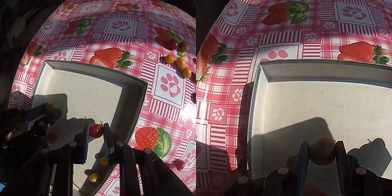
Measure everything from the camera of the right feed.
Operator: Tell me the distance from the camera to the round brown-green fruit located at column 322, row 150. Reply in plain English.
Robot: 10.2 cm.
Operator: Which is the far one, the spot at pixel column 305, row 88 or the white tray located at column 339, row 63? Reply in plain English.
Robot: The spot at pixel column 305, row 88 is more distant.
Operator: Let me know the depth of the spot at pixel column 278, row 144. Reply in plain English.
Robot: Maybe 15.3 cm.
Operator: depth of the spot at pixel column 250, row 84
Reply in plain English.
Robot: It's about 18.6 cm away.
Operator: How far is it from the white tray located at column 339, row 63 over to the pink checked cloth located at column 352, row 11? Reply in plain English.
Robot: About 16.0 cm.
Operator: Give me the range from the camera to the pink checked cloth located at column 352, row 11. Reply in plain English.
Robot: 20.8 cm or so.
